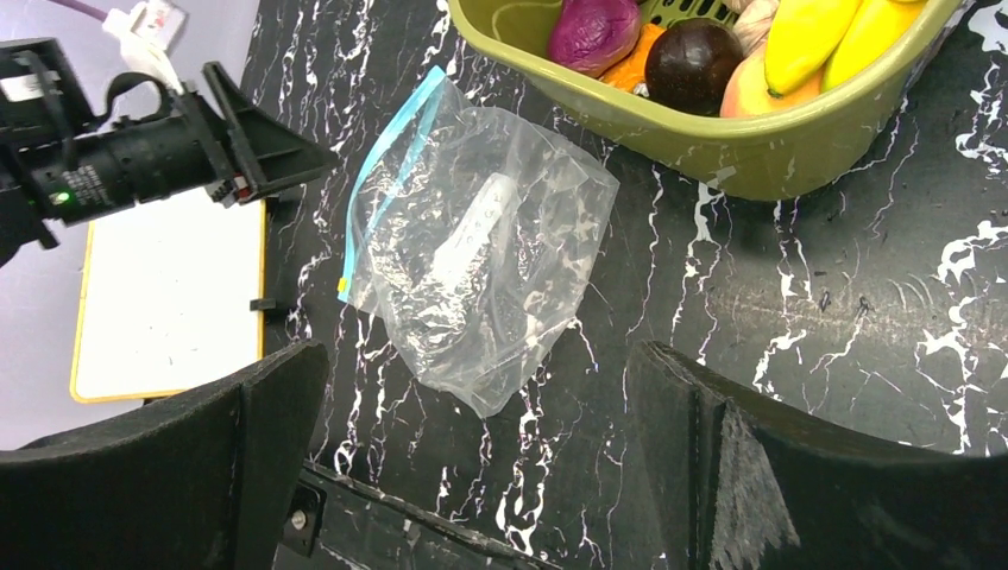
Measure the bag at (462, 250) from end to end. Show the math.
True size ~ 25.5 cm
Edge pixels: (402, 356), (534, 124)
Size in the image = sqrt((534 - 402)**2 + (356 - 124)**2) = 267 px
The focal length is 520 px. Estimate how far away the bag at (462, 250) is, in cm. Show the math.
Distance = focal length * true size / size in the image = 520 * 25.5 / 267 = 49.7 cm
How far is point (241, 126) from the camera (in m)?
0.399
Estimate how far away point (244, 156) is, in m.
0.387
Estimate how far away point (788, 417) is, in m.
0.086
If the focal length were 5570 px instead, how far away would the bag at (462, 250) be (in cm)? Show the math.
Distance = focal length * true size / size in the image = 5570 * 25.5 / 267 = 532.0 cm
